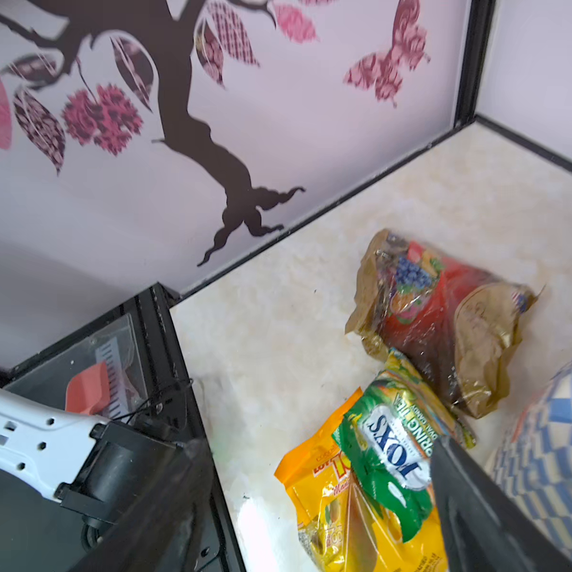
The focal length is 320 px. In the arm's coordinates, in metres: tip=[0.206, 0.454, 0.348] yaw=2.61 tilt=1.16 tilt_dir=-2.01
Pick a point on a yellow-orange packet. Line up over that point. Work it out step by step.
Yellow-orange packet: at (350, 535)
Spot straight below the gripper: (376, 527)
Offset right in the image ≈ -0.026 m
Offset up in the image ≈ -0.006 m
Image right, in the arm's axes = (cos(yaw), sin(yaw)) = (cos(2.61), sin(2.61)) = (-0.862, 0.507)
Image up, in the arm's axes = (-sin(yaw), cos(yaw)) = (-0.507, -0.862)
Move = offset right × image right + offset up × image up = -0.026 × (-0.862, 0.507) + (-0.006) × (-0.507, -0.862) = (0.025, -0.008) m
Target = tip + move = (0.206, 0.454) + (0.025, -0.008) = (0.231, 0.446) m
Length of the move = √(0.025² + (-0.008)²) = 0.026 m
Lined up to begin with (within 0.02 m)? 0.026 ≥ 0.02, so no
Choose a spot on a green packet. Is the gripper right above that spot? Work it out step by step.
Green packet: at (395, 422)
Spot straight below the gripper: (376, 527)
Offset right in the image ≈ 0.028 m
Offset up in the image ≈ 0.075 m
Image right, in the arm's axes = (cos(yaw), sin(yaw)) = (cos(2.61), sin(2.61)) = (-0.862, 0.507)
Image up, in the arm's axes = (-sin(yaw), cos(yaw)) = (-0.507, -0.862)
Move = offset right × image right + offset up × image up = 0.028 × (-0.862, 0.507) + 0.075 × (-0.507, -0.862) = (-0.062, -0.050) m
Target = tip + move = (0.206, 0.454) + (-0.062, -0.050) = (0.144, 0.404) m
Length of the move = √((-0.062)² + (-0.050)²) = 0.080 m
Lined up (within 0.02 m)? 0.080 ≥ 0.02, so no
